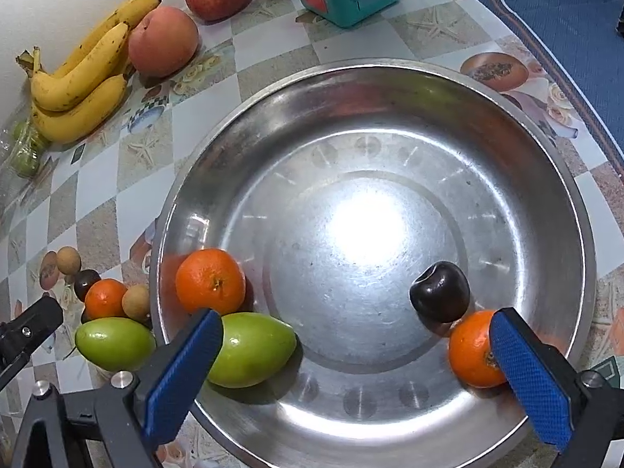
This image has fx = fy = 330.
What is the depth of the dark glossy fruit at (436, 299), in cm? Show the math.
True size ≈ 2.8 cm
Edge pixels: (421, 314), (464, 274)
Size in pixels = √((464 - 421)² + (314 - 274)²) = 59 px
Distance = focal length · true size / size in pixels = 330 · 2.8 / 59 = 15.7 cm
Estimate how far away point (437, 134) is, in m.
0.187
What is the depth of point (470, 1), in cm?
23.1
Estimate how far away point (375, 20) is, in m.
0.240
